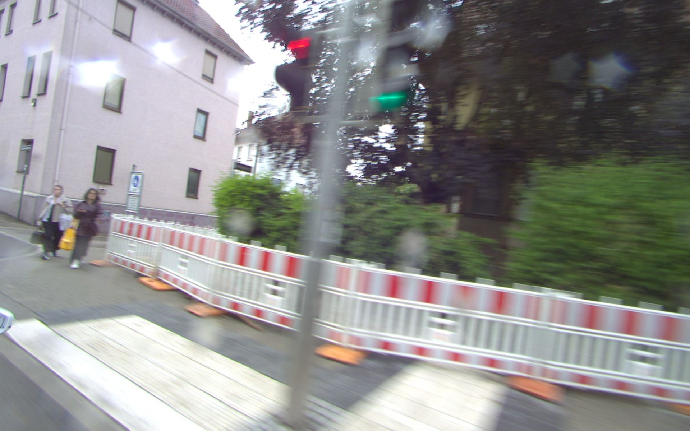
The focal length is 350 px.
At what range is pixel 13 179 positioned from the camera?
609 inches

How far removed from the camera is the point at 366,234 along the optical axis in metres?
6.10

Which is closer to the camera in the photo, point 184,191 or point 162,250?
point 162,250

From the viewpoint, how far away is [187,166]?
63.0 ft

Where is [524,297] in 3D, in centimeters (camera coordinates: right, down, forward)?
(196, 77, 391)

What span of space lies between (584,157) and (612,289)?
3.28 m

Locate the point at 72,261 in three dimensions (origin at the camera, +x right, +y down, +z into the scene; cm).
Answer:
(-539, 69, 697)

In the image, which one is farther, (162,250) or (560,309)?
(162,250)

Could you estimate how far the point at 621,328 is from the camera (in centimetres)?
379

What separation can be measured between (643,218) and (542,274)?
1446mm

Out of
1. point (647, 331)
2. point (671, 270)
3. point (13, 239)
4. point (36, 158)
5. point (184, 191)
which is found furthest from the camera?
point (184, 191)

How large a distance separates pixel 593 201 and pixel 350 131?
3.93 metres

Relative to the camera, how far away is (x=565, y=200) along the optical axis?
482 centimetres

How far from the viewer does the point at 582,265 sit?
14.8ft

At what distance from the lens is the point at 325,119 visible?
259 cm

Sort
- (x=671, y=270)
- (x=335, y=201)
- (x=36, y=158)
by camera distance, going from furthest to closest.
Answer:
(x=36, y=158)
(x=671, y=270)
(x=335, y=201)

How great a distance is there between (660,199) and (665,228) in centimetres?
41

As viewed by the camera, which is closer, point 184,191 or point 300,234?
point 300,234

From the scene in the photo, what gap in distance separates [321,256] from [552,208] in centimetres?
354

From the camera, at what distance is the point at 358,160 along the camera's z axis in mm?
8429

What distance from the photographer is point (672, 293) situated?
13.9 feet

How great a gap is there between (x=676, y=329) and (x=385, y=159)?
7.44 m

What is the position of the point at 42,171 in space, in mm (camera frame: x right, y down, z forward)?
(-11997, -2029, 13997)
